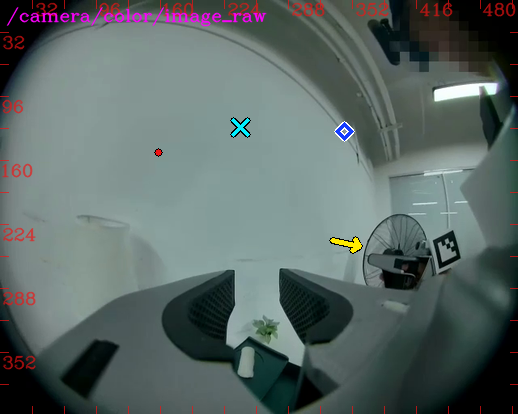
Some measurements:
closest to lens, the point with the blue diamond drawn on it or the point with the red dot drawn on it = point with the red dot drawn on it
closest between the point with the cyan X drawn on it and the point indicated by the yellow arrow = point with the cyan X drawn on it
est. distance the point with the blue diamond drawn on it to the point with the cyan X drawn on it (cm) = 134
